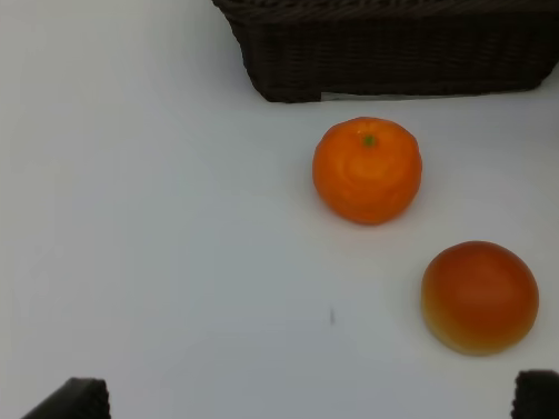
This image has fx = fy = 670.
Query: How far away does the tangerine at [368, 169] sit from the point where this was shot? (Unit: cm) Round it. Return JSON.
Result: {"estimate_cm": 41}
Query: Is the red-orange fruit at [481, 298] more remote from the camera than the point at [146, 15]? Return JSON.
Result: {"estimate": false}
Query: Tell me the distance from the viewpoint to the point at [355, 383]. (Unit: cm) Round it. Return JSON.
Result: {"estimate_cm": 37}
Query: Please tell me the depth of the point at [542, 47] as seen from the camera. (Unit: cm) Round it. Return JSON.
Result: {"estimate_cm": 47}
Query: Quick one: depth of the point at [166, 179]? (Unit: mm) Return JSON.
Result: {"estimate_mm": 457}
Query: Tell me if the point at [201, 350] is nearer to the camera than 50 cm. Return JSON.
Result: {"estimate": true}
